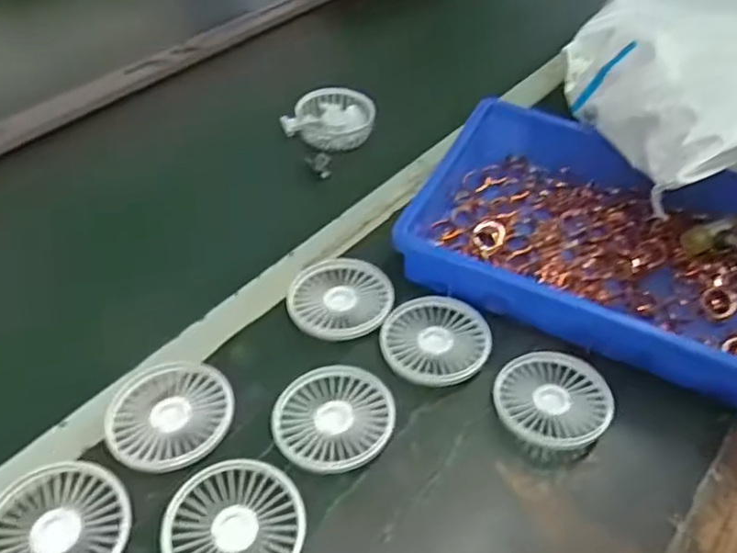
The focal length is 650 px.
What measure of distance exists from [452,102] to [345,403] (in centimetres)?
46.4

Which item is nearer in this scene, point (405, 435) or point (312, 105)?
point (405, 435)

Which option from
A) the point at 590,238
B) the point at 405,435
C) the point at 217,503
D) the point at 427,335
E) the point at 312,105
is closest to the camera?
the point at 217,503

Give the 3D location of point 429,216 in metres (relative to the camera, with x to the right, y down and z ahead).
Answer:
(0.058, -0.056, 0.604)

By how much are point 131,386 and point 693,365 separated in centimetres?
42.5

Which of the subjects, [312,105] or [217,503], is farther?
[312,105]

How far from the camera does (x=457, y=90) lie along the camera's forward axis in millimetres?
817

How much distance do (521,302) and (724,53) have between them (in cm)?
28.2

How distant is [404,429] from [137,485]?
0.190 metres

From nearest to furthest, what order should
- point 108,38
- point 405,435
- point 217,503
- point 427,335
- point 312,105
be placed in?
1. point 217,503
2. point 405,435
3. point 427,335
4. point 312,105
5. point 108,38

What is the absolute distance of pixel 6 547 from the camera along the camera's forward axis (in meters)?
0.415

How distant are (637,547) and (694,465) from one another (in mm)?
97

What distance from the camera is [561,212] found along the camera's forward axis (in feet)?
2.099

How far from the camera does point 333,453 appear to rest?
461mm

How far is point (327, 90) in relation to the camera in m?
0.763

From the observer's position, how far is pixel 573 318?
517 mm

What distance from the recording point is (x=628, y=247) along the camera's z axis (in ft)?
2.027

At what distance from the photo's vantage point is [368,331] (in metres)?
0.538

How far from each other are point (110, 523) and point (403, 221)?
0.315 m

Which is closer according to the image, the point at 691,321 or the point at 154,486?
the point at 154,486

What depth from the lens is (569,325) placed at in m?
0.526

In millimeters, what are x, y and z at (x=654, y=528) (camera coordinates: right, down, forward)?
(201, 176, 446)

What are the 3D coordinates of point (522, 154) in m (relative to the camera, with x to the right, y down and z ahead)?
(0.166, -0.131, 0.690)
